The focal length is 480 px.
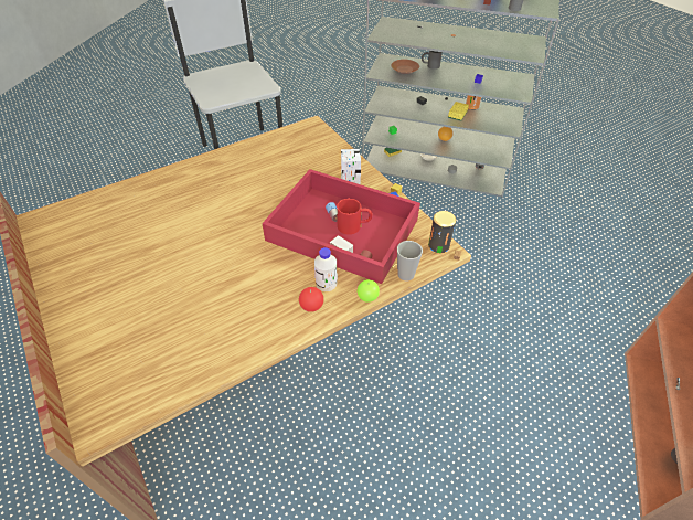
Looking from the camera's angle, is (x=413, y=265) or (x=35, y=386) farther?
(x=413, y=265)

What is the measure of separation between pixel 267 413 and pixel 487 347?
0.942 m

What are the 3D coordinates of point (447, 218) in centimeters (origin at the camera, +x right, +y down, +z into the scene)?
(29.6, -12.3, 139.5)

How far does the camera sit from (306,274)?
1408mm

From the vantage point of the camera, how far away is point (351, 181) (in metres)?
1.640

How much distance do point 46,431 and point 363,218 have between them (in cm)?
102.0

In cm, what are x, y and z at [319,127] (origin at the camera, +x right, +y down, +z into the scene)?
(-10.9, -53.8, 193.0)

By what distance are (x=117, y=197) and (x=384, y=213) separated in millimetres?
920

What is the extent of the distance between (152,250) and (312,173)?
57.0 centimetres

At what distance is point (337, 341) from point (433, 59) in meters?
1.501

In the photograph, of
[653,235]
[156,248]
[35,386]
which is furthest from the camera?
[653,235]

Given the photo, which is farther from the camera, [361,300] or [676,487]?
[676,487]

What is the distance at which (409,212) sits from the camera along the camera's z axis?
1.539 metres

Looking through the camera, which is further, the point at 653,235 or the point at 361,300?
the point at 653,235

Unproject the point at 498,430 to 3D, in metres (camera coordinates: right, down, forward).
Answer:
(0.565, 0.632, 1.776)

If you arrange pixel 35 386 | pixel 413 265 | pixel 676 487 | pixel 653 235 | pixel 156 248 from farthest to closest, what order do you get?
pixel 653 235 → pixel 676 487 → pixel 156 248 → pixel 413 265 → pixel 35 386

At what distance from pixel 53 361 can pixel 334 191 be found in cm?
95.7

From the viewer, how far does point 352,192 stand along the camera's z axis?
62.72 inches

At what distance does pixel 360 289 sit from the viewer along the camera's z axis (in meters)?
1.311

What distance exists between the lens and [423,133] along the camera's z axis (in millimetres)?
2731

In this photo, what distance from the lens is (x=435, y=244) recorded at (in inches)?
56.73

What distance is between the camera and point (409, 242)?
1354mm

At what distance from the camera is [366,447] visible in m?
1.730
